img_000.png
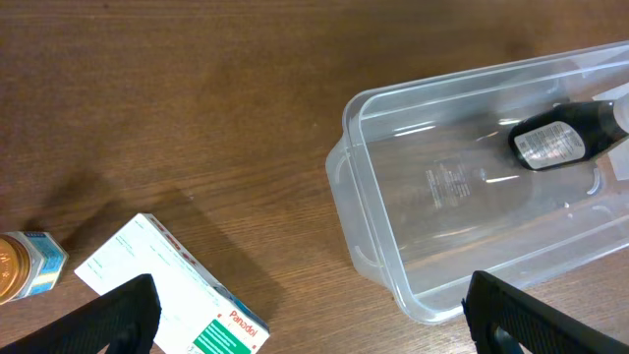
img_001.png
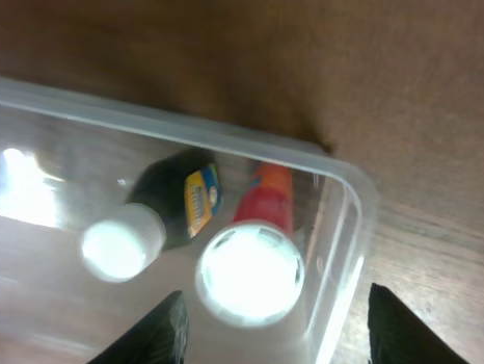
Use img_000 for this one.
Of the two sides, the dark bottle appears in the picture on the right.
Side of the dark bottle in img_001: left.
